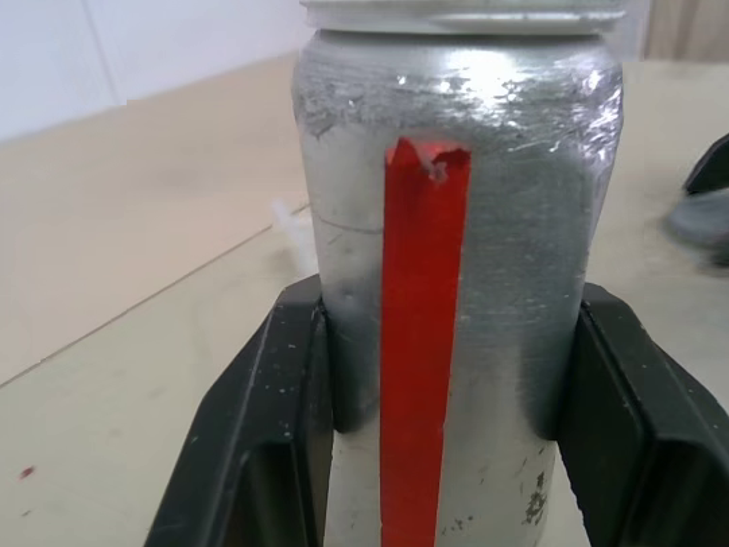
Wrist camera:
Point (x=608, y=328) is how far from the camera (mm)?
I'd say 73 millimeters.
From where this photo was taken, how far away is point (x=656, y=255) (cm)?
I'd say 25.3 centimeters.
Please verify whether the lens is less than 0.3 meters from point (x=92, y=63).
no
